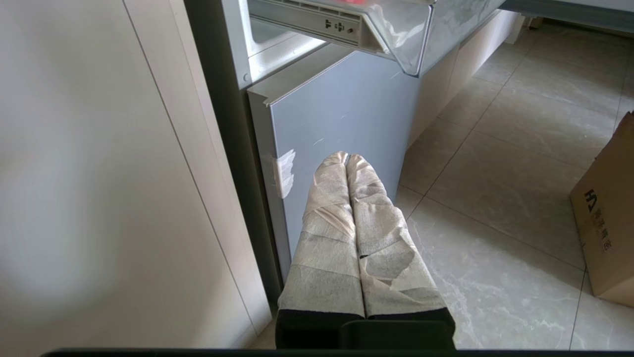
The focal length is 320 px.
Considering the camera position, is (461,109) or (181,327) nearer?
(181,327)

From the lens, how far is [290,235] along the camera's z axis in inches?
25.47

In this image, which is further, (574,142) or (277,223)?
(574,142)

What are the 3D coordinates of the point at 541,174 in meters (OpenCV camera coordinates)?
(1.020, -0.026, 1.458)

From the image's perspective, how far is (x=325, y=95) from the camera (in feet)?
1.737

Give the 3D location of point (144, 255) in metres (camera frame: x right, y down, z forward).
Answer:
(-0.241, 0.105, 0.457)

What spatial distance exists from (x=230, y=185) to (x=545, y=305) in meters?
1.083

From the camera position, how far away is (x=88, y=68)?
30.4 centimetres

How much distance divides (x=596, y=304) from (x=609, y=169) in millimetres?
469

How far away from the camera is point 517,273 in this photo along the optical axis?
111.6cm

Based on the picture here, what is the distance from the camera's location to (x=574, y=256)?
1162 mm

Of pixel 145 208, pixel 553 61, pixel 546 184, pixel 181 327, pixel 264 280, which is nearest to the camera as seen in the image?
pixel 145 208

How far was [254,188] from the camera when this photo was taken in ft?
1.920

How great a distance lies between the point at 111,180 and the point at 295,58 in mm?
318

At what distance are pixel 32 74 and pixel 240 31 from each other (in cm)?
22.5

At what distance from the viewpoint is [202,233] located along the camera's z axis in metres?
0.547

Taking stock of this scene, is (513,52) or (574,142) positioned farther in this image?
(513,52)

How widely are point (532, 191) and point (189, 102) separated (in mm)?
1473

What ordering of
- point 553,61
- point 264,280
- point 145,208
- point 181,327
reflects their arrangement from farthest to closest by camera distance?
1. point 553,61
2. point 264,280
3. point 181,327
4. point 145,208

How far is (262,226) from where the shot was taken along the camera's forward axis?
0.673m

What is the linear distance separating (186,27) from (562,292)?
1.314 m

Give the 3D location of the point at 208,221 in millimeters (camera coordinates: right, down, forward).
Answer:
(-180, 69, 547)

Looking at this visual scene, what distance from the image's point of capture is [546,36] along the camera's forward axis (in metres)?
2.559
